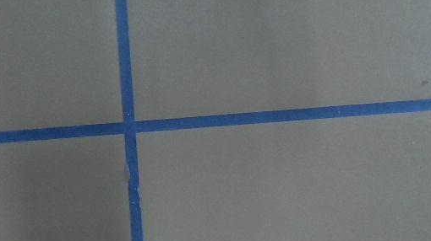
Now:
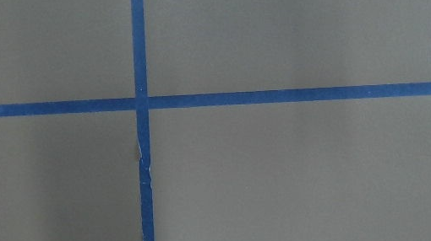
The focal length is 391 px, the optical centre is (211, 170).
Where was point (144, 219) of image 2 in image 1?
[133, 237]
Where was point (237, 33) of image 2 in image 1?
[216, 60]
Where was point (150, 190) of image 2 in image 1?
[138, 209]
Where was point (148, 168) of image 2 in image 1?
[137, 189]
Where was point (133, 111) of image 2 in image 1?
[121, 135]
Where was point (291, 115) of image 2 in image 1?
[269, 134]
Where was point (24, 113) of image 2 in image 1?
[15, 139]
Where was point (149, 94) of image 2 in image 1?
[136, 119]
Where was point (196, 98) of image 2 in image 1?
[180, 121]
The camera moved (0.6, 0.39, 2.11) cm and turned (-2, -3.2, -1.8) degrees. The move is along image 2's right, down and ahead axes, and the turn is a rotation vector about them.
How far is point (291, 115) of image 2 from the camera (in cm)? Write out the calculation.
In image 1: (269, 134)
Lens distortion: small
With the camera's turn undone = (269, 134) rotated by (2, 3.2, 1.8) degrees = (293, 122)
Disparity in y = 122 − 115 = 7 px, too small to triangulate
Estimated depth ≈ 32.1 cm
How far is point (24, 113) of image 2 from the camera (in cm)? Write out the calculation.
In image 1: (15, 139)
Lens distortion: small
With the camera's turn undone = (15, 139) rotated by (2, 3.2, 1.8) degrees = (42, 121)
Disparity in x = 42 − 24 = 18 px
Pixels from centre = 42 − 211 = -169 px
Depth = (focal length × move right − pixels from centre × move ahead) / disparity = (391 × 0.6 − (-169) × 2.11) / 18 = (234.6 − (-356.59)) / 18 = 591.19 / 18 = 32.8 cm
